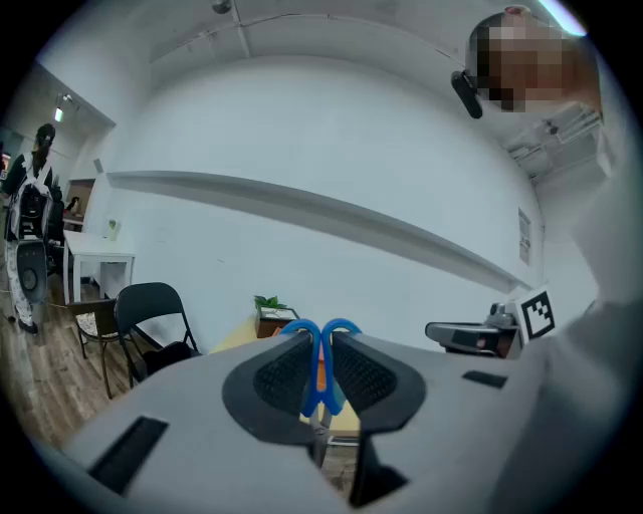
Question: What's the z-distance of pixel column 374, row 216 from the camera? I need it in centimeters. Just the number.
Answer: 84.8

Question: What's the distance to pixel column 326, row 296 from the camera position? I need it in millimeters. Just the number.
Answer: 910

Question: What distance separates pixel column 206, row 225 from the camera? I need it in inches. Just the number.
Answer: 35.4

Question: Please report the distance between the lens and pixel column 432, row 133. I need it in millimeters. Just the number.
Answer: 824

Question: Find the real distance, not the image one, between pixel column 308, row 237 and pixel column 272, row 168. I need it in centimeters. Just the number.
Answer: 46.3

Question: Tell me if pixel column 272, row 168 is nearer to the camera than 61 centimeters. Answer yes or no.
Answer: No

